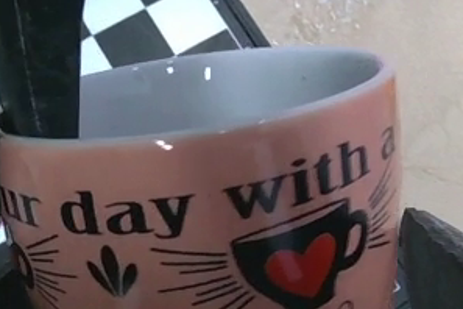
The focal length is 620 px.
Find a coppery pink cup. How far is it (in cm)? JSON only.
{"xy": [206, 242], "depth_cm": 7.9}
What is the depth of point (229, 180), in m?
0.077
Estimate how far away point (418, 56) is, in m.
0.391
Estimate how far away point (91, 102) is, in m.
0.131
